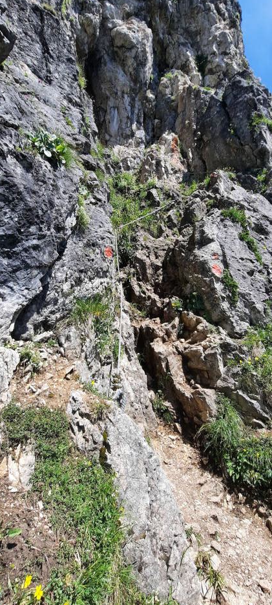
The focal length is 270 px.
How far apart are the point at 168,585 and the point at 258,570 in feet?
6.66

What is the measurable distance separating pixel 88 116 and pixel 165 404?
1259 cm

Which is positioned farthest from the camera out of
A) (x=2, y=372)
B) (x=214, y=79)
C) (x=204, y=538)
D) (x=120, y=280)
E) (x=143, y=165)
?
(x=214, y=79)

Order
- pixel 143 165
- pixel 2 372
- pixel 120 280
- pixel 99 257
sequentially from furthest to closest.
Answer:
pixel 143 165 → pixel 120 280 → pixel 99 257 → pixel 2 372

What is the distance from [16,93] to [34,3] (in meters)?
6.81

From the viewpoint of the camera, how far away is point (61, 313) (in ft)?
18.2

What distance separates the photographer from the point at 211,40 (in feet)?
58.1

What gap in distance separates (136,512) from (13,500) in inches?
66.8

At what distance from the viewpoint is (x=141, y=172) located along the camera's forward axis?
1419 centimetres

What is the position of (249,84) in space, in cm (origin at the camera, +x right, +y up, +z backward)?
(566, 1093, -1294)

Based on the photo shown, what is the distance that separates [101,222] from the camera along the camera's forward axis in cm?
766

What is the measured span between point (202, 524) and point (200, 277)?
596 centimetres

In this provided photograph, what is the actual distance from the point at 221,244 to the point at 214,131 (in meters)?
8.29

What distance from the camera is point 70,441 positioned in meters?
3.86

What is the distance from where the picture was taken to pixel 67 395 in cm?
437

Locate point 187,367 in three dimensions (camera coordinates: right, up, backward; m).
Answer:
(1.46, -1.82, -7.52)

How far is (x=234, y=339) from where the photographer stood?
7618 mm

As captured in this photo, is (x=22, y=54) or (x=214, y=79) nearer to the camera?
(x=22, y=54)

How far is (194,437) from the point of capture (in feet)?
21.7

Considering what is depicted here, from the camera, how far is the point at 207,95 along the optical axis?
608 inches

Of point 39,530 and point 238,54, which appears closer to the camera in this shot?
point 39,530

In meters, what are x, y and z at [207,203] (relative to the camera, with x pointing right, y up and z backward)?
(2.86, 3.97, -10.54)

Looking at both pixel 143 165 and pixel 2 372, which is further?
pixel 143 165
